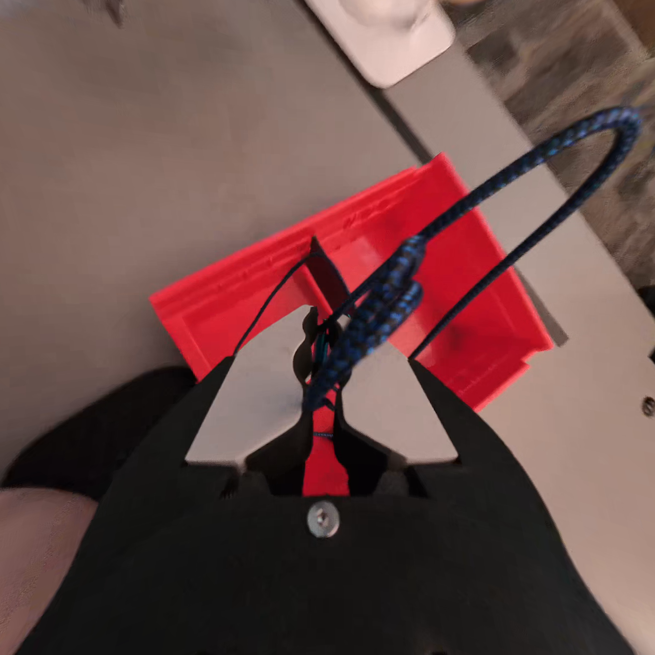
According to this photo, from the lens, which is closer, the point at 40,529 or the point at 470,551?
the point at 470,551

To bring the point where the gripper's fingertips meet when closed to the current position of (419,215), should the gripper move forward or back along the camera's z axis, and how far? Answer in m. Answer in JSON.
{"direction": "forward", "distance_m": 0.163}

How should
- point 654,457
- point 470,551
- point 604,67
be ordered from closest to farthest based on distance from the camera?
point 470,551 < point 654,457 < point 604,67

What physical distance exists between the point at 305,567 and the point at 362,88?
47.6 centimetres

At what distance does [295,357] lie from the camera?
97 mm

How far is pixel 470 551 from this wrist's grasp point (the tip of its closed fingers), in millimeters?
112

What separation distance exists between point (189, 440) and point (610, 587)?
2.239 ft

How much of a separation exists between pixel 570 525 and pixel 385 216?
1.704 feet

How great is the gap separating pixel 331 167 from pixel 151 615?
1.266 feet

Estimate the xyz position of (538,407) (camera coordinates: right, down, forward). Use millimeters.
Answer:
(290, 110, 379)

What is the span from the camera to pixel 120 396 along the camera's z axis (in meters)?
0.25

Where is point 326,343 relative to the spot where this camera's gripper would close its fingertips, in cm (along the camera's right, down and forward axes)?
(0.1, 1.4, -1.7)

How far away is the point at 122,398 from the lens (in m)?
0.25

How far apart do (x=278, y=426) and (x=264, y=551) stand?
2.8 cm

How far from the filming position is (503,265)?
0.394ft

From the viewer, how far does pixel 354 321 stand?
7.3cm

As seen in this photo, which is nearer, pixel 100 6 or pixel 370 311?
pixel 370 311

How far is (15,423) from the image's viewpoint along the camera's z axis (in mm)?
250

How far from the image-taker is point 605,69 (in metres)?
1.54

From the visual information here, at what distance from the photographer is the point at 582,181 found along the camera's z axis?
1410mm

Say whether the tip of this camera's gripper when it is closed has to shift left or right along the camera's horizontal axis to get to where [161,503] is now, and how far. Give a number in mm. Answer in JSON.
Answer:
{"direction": "left", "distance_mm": 33}

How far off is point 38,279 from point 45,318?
38mm

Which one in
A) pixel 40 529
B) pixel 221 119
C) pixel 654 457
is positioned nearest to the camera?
pixel 40 529

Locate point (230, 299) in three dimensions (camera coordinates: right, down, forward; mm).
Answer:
(-95, -28, 270)

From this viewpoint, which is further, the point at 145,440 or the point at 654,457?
the point at 654,457

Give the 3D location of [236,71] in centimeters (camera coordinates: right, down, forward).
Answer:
(-10.7, -30.2, 32.4)

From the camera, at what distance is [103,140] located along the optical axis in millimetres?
286
